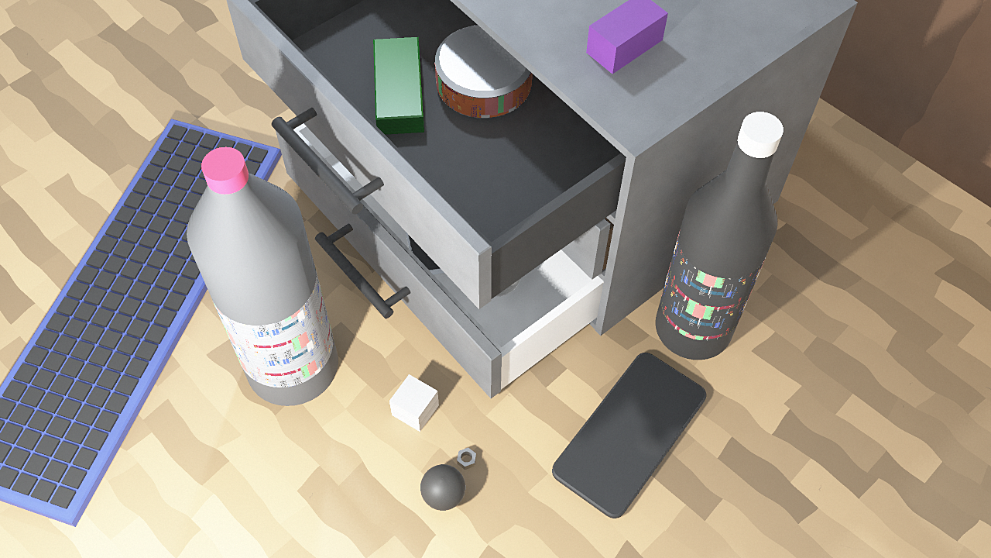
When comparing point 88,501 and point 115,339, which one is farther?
point 115,339

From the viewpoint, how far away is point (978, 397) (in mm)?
996

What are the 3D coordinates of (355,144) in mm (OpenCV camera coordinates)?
(-111, -106, 836)

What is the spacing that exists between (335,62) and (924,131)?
68.8 cm

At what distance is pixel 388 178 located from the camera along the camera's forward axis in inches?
32.25

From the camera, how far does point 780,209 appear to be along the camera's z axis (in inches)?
43.61

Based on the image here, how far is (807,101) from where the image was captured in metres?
0.961

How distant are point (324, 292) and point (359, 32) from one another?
25.7 centimetres

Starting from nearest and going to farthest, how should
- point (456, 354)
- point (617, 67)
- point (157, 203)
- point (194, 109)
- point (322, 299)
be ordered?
1. point (617, 67)
2. point (322, 299)
3. point (456, 354)
4. point (157, 203)
5. point (194, 109)

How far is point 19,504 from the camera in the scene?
3.024 ft

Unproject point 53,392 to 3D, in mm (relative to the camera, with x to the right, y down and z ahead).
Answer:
(-409, 105, 976)

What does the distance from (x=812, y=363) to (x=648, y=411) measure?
172 millimetres

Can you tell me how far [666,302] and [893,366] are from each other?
23.4 cm

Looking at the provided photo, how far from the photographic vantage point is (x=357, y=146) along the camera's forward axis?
836 millimetres

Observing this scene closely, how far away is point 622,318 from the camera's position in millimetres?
1035

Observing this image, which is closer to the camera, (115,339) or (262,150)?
(115,339)

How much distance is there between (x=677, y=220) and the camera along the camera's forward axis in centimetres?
94.6
